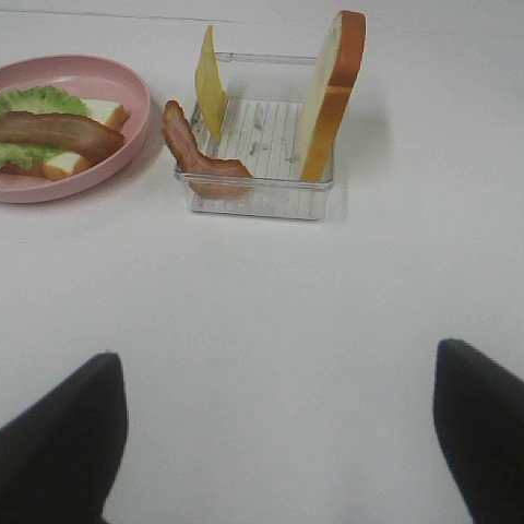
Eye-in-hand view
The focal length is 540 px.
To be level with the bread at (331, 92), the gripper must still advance 33.6 centimetres.
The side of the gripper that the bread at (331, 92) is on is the right.
